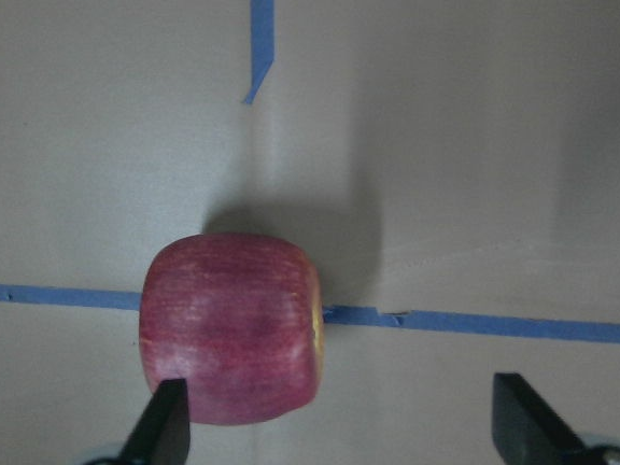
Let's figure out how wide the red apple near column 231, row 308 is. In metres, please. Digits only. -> 0.066
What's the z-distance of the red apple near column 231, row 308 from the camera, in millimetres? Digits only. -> 174
